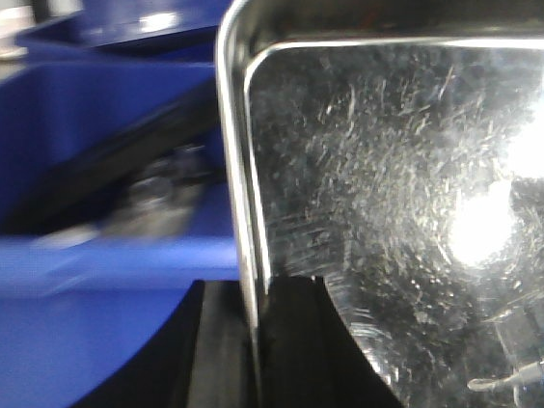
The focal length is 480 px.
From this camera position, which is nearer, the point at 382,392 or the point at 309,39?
the point at 382,392

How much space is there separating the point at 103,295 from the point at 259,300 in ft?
0.501

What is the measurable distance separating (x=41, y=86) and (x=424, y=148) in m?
0.571

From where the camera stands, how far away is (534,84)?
171mm

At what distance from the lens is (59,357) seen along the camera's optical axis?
0.263 meters

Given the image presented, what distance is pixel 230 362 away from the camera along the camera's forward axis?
88 millimetres

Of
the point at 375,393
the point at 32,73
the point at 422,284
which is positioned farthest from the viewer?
the point at 32,73

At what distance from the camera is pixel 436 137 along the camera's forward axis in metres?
0.163

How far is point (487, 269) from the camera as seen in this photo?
163 millimetres

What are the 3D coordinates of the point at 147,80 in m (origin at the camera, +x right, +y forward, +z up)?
(-0.169, 0.627, 0.167)

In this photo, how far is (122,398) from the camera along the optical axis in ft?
0.227

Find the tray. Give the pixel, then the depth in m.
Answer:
(386, 204), 0.157 m

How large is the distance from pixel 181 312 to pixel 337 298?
0.231ft

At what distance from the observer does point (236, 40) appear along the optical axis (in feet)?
0.477

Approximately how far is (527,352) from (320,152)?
9.4 centimetres

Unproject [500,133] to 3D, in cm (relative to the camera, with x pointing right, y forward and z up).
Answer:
(7.8, 16.7, 2.4)

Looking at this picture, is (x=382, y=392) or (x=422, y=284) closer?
(x=382, y=392)

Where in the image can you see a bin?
[68,154]

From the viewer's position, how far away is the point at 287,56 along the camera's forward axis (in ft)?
0.519
